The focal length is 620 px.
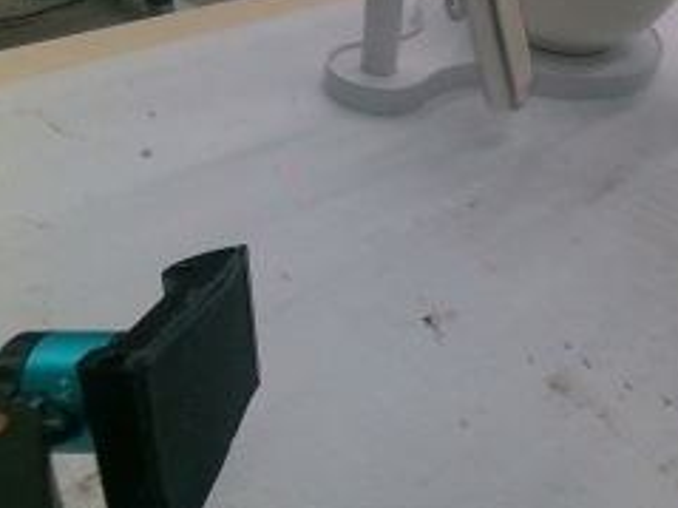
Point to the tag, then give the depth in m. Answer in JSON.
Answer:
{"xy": [497, 24], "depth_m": 0.272}

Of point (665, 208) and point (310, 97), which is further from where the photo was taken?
point (310, 97)

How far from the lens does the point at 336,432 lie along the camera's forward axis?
0.617 ft

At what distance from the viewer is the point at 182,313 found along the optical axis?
0.268ft

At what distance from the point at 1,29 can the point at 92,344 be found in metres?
1.90

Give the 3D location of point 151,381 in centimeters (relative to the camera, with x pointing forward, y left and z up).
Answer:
(7.2, 2.1, -1.4)

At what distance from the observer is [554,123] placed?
339 mm

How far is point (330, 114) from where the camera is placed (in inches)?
12.96

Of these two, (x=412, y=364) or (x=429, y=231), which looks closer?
(x=412, y=364)

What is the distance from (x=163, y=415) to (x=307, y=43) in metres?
0.35

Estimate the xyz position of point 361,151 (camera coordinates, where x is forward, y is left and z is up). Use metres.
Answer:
(0.305, -0.012, 0.050)

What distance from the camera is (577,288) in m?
0.24

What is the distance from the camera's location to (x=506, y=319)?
22.6 cm

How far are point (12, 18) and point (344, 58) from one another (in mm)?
1732

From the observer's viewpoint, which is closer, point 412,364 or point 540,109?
point 412,364

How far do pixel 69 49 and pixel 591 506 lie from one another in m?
0.36

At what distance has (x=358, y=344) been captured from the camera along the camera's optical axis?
0.21 metres

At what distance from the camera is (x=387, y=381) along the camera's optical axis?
0.20m
